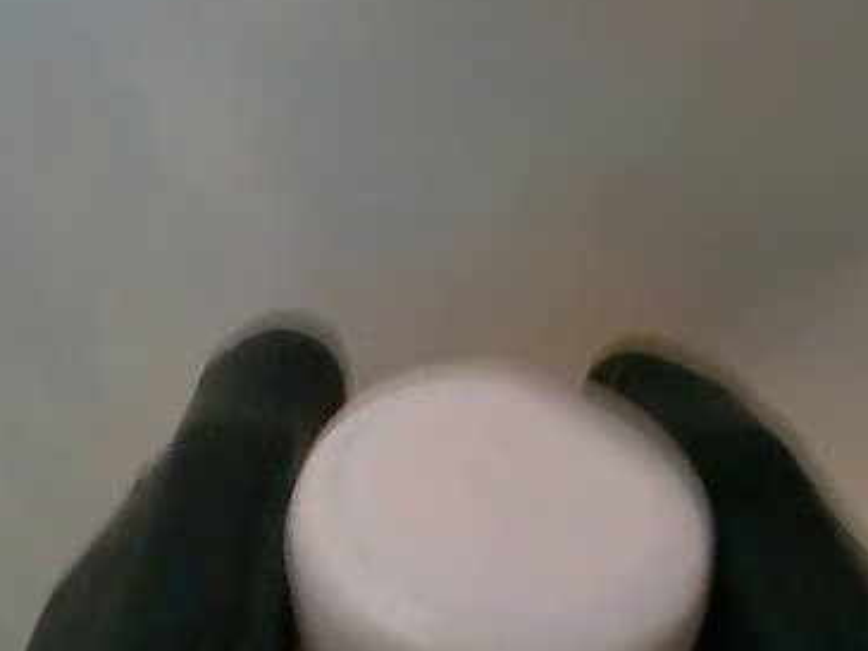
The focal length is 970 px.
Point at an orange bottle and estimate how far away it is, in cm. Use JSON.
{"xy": [490, 614], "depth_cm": 5.7}
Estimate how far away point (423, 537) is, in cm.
6.1
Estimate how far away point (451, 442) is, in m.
0.068
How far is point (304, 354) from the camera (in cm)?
8.5
